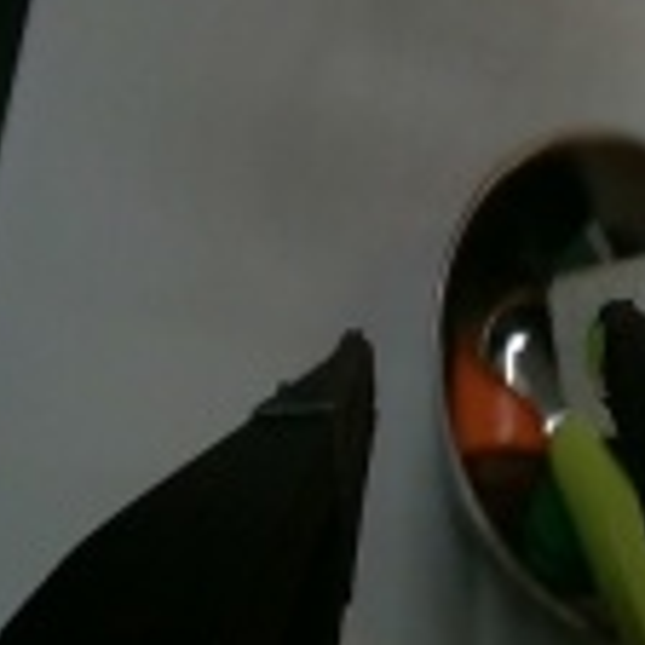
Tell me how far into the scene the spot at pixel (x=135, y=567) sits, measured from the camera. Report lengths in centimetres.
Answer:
9
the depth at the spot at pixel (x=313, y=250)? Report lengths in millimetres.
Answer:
302
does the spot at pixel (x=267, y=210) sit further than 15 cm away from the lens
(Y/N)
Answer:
Y
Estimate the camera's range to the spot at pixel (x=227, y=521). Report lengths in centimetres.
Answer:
9
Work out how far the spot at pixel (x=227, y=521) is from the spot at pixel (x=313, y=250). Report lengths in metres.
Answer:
0.21
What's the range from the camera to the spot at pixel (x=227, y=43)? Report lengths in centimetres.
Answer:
32
